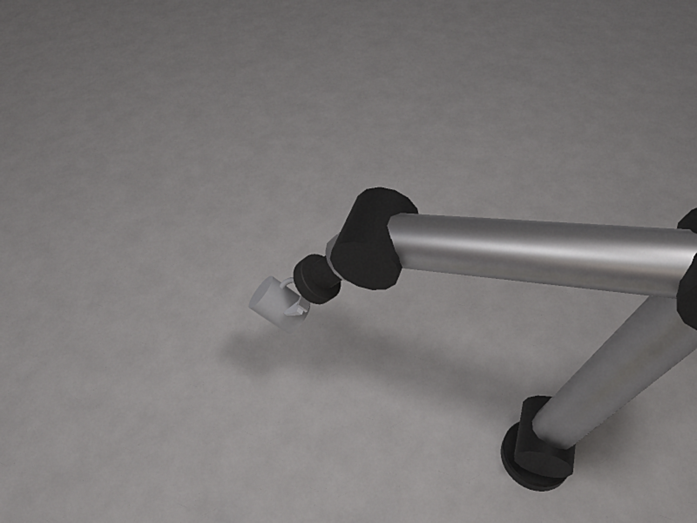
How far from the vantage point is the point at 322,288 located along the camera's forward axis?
0.85 metres

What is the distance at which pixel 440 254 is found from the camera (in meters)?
0.69

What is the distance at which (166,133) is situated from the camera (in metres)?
1.81

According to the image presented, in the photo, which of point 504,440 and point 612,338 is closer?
point 612,338

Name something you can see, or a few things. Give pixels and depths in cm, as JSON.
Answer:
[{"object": "mug", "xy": [277, 303], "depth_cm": 91.2}]

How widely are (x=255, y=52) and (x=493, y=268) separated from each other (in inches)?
68.47

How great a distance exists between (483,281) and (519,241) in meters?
0.73

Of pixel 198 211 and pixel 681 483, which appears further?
pixel 198 211

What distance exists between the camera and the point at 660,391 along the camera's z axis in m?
1.15

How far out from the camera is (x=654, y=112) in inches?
68.37

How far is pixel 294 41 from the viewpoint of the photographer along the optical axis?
7.027 feet

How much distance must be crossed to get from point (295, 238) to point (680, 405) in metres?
0.97

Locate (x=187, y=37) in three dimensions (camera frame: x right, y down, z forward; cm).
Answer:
(-65.2, -90.7, 220.7)

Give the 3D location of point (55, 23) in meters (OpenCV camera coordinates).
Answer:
(-1.266, -1.025, 2.349)

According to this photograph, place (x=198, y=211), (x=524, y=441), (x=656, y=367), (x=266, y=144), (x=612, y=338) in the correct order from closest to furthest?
(x=656, y=367) → (x=612, y=338) → (x=524, y=441) → (x=198, y=211) → (x=266, y=144)

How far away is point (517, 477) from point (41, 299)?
3.963ft

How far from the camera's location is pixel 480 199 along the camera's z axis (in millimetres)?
1534

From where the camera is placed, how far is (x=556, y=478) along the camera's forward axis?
101.3 cm
